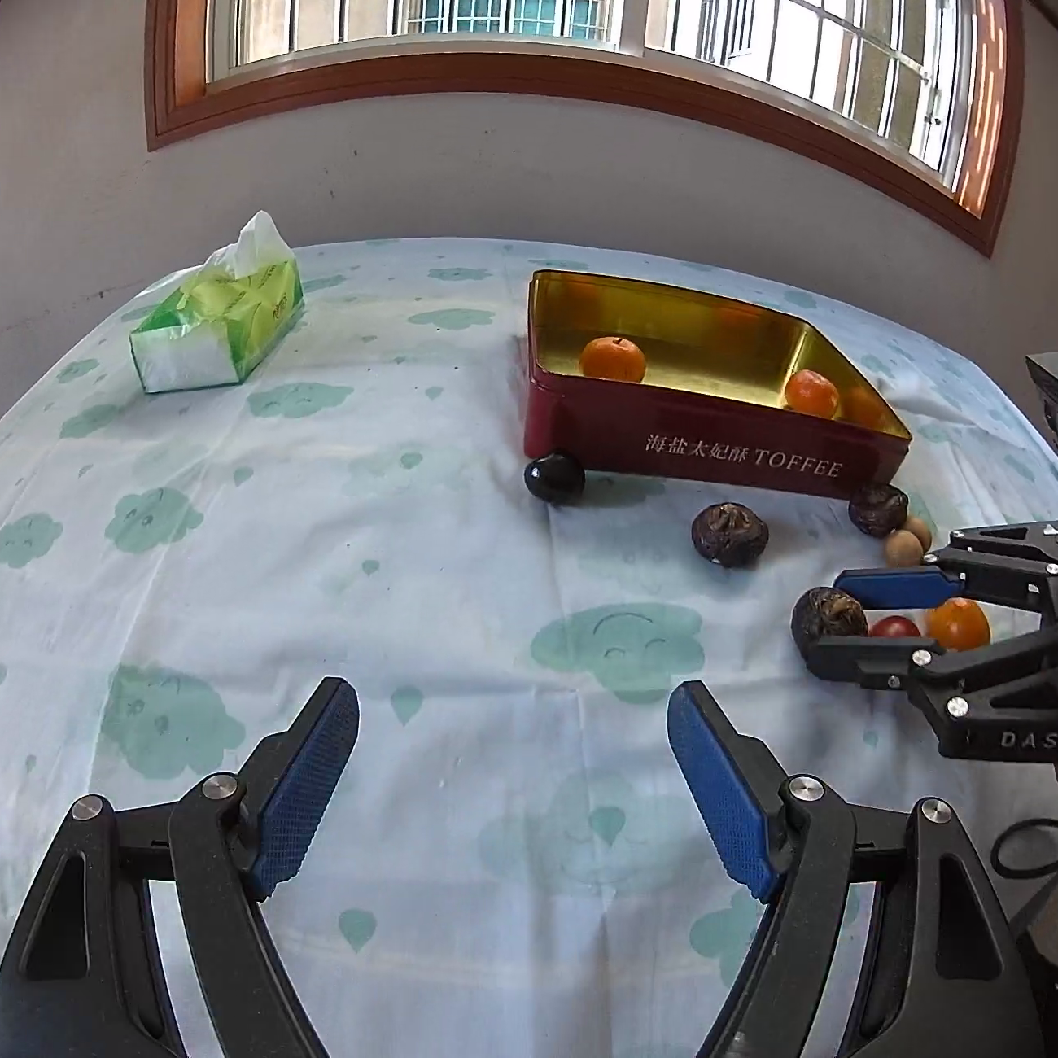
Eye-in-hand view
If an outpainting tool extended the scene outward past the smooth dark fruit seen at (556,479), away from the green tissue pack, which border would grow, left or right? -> right
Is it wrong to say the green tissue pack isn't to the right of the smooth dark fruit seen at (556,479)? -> no
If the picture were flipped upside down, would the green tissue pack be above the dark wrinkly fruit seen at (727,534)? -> no
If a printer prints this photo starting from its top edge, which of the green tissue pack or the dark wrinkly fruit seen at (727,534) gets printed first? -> the green tissue pack
